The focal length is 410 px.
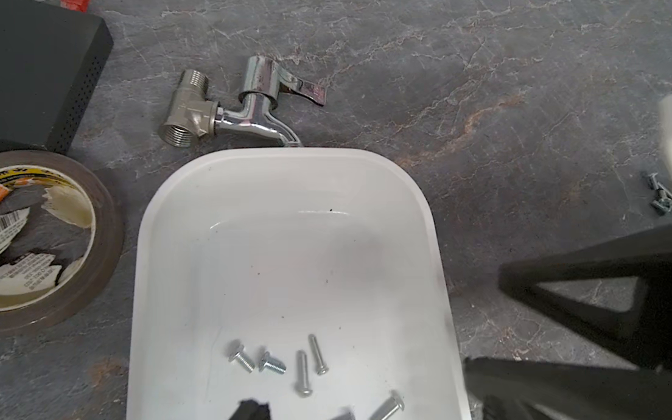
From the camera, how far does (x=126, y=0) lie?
1.109ft

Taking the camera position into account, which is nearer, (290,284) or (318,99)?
(290,284)

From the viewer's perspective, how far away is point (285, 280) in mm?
282

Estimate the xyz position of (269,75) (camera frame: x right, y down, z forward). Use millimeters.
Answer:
(-49, -95, 308)

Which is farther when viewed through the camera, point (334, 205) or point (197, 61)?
point (197, 61)

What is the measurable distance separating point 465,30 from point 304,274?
11.23 inches

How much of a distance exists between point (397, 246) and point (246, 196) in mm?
105

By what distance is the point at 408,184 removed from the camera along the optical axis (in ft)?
0.820

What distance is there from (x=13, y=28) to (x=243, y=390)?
0.267 m

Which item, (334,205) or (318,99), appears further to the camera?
(318,99)

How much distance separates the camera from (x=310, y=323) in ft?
0.904

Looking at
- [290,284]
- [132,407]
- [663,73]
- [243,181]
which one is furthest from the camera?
[663,73]

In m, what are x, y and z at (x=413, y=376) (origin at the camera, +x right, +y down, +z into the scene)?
(0.051, 0.100, 0.264)

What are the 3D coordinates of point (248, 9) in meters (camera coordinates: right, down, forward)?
(-0.075, -0.164, 0.358)

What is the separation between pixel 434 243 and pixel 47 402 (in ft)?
0.757

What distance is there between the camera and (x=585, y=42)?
430 millimetres

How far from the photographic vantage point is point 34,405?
0.241 metres

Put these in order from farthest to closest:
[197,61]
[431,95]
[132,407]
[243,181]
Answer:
[431,95] → [197,61] → [243,181] → [132,407]

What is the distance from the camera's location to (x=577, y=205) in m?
0.351

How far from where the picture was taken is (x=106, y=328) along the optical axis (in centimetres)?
25.9

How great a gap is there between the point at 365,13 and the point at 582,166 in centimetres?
24.7

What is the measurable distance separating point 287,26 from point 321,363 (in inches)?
10.34

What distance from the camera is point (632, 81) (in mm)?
423
